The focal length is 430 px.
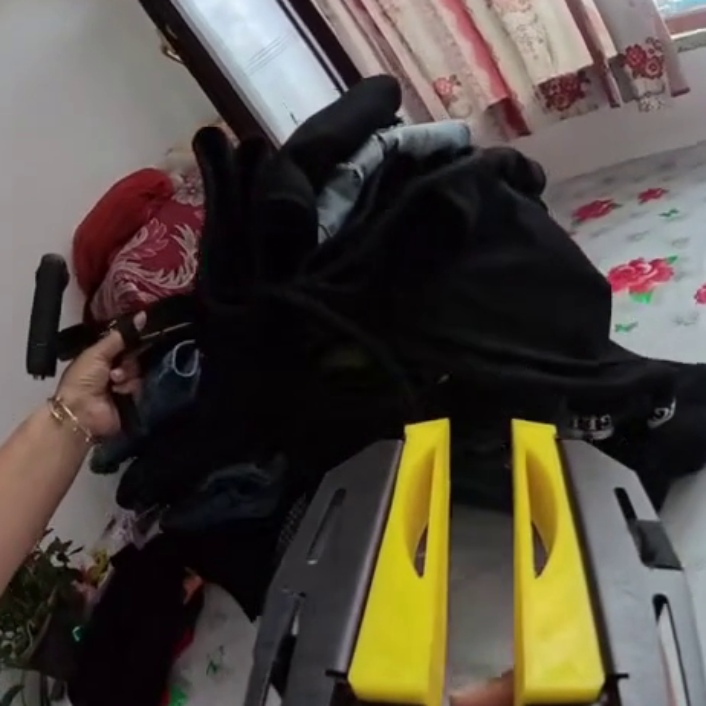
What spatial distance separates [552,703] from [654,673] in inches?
0.66

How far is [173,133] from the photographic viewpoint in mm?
1600

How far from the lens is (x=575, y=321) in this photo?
292mm

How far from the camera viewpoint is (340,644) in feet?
0.194

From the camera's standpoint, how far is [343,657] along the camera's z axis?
5.7 cm

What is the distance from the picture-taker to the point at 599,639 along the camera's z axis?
0.049m

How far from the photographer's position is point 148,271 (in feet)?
3.524

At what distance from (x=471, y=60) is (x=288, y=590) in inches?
55.67

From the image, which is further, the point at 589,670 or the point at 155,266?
the point at 155,266

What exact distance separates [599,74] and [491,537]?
1.201 m

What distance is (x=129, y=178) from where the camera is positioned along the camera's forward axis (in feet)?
4.257

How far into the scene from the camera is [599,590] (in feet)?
0.184

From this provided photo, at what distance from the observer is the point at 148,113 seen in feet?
5.155

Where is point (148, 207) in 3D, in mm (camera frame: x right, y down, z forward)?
(-619, -444, 1219)

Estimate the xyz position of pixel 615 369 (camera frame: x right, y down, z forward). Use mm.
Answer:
(196, 6, 282)

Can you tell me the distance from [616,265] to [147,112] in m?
1.798

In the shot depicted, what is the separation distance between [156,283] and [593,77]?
4.143 ft

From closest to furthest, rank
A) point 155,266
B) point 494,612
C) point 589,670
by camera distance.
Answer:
point 589,670
point 494,612
point 155,266

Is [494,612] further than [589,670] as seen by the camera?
Yes

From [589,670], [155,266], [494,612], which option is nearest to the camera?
[589,670]

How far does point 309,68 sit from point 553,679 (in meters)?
1.892

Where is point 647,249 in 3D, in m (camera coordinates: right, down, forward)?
(0.573, -0.234, 0.720)
